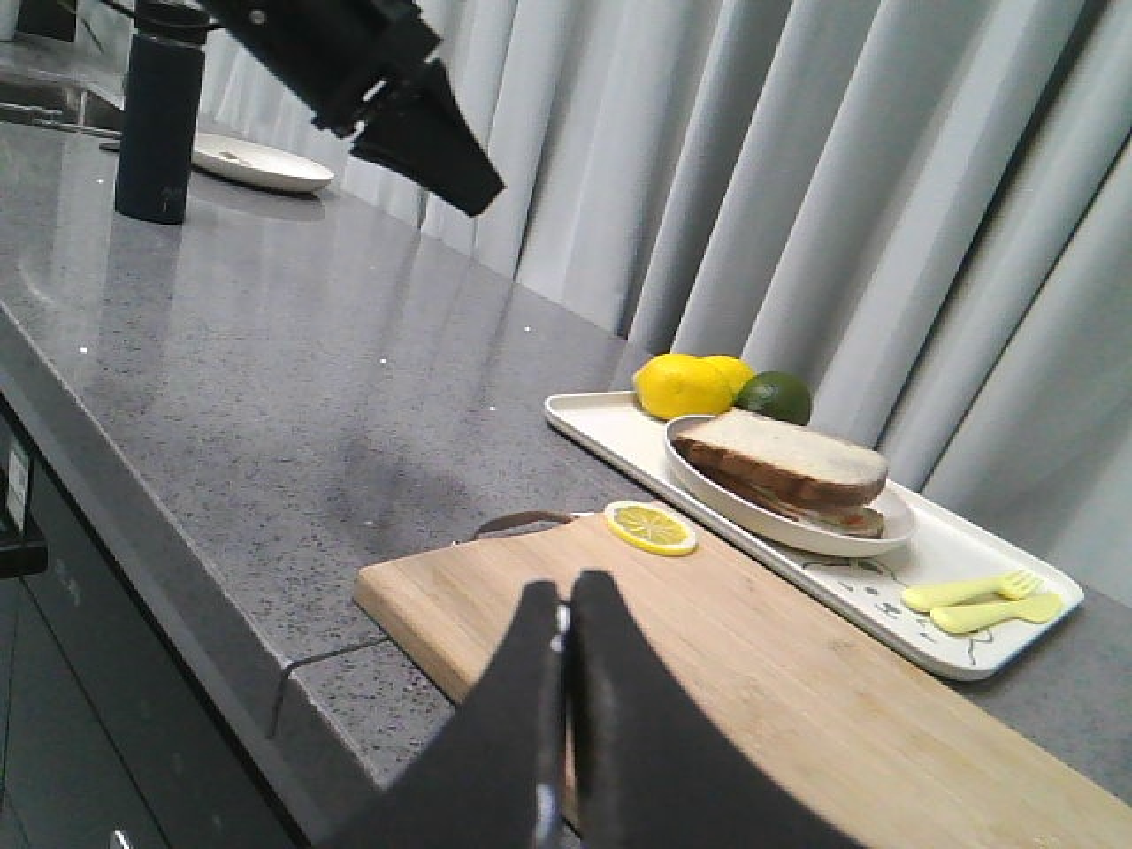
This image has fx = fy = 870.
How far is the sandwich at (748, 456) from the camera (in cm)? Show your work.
True span ≈ 14.1 cm
Endpoints: (679, 433), (874, 498)
Span in pixels = √((874 - 679)² + (498 - 433)²) = 206 px
Depth = focal length × true span / span in pixels = 870 × 14.1 / 206 = 59.5 cm
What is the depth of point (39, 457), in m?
0.59
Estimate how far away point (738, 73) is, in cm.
95.6
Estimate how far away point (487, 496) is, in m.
0.55
